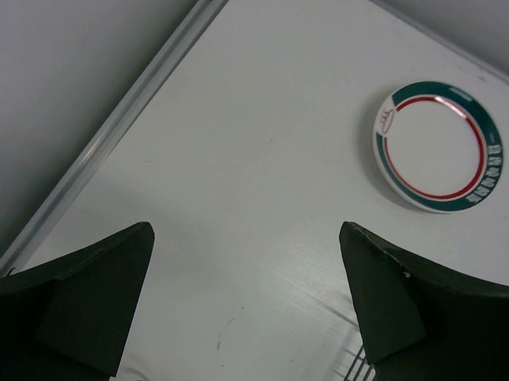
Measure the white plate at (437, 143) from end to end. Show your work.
Actual span ≈ 20.2 cm
Endpoints: (406, 85), (468, 208)
Span in the image = √((468 - 406)² + (208 - 85)²) = 138 px
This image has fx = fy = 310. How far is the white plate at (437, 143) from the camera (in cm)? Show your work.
Depth = focal length × actual span / span in the image = 310 × 20.2 / 138 = 45.4 cm
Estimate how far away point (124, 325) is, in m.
0.115
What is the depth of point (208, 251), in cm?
40.7
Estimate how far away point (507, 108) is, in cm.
49.5
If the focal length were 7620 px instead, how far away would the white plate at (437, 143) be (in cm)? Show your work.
Depth = focal length × actual span / span in the image = 7620 × 20.2 / 138 = 1115.4 cm
